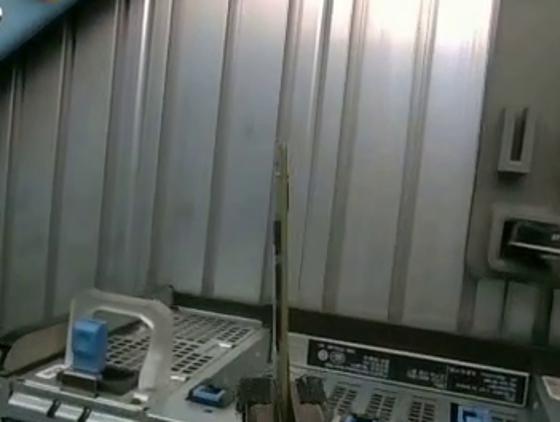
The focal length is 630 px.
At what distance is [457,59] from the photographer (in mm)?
362

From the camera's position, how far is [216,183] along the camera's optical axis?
1.317 ft

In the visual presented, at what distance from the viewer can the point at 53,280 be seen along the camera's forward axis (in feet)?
1.42

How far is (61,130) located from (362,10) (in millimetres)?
218

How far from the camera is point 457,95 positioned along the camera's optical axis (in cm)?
36.2

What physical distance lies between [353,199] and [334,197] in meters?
0.01

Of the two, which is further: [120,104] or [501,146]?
[120,104]

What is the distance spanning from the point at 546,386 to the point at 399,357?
76mm

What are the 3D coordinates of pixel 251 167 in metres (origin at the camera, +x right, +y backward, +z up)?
(-0.018, -0.395, 0.028)

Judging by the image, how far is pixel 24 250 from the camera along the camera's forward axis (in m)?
0.44

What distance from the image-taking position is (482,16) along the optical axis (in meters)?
0.36

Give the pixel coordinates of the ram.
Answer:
[280,243]

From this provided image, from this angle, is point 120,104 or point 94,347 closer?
point 94,347

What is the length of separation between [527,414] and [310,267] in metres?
0.14

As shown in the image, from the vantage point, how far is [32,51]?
17.00 inches

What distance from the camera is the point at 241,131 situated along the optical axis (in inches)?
15.61

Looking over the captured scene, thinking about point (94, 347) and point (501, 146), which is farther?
point (501, 146)

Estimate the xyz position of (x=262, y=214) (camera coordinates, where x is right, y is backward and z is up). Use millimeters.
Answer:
(-11, -394, -2)
